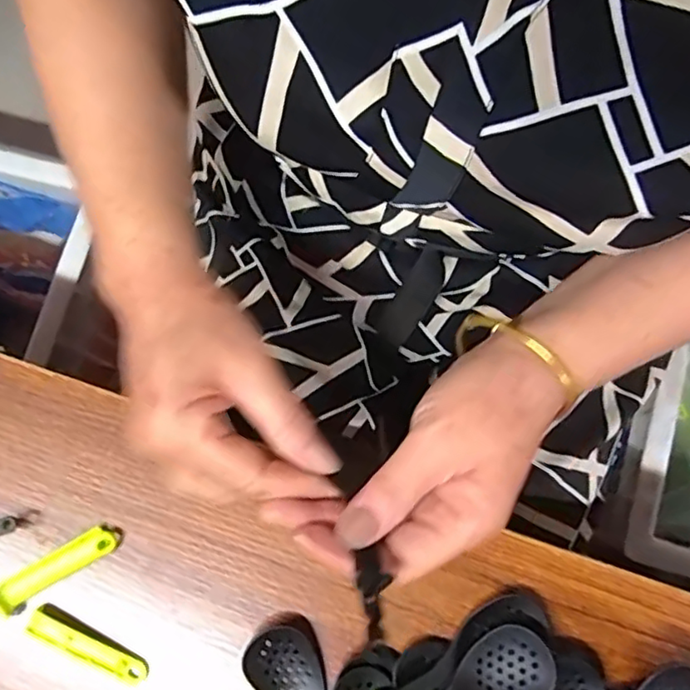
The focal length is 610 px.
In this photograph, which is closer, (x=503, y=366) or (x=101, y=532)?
(x=503, y=366)

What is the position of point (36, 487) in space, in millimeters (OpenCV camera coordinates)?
(-194, 90, 373)

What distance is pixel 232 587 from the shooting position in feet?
1.19

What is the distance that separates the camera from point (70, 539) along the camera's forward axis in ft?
1.20

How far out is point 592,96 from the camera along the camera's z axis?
0.729 feet

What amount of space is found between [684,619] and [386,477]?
0.22 metres

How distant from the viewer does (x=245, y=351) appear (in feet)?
0.93

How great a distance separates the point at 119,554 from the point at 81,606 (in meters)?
0.04

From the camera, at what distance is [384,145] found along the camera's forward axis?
254 millimetres

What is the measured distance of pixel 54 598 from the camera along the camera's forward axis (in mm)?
358

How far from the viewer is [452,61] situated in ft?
0.72

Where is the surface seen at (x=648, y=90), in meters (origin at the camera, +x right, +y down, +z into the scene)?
(0.102, -0.086, 0.213)

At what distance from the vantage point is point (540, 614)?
13.68 inches

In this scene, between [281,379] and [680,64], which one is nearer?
[680,64]

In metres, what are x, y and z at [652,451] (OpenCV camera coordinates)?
(0.293, 0.103, 0.590)

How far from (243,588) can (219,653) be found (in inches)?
1.51

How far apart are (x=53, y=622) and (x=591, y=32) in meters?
0.40

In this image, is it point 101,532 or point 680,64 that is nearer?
point 680,64

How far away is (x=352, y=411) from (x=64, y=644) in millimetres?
240

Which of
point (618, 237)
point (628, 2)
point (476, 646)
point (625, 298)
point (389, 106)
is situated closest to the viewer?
point (628, 2)

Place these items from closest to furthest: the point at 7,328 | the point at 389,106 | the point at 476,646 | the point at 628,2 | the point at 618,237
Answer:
the point at 628,2 < the point at 389,106 < the point at 618,237 < the point at 476,646 < the point at 7,328

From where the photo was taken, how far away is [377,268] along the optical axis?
414 mm

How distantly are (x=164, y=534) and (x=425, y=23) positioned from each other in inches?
12.03
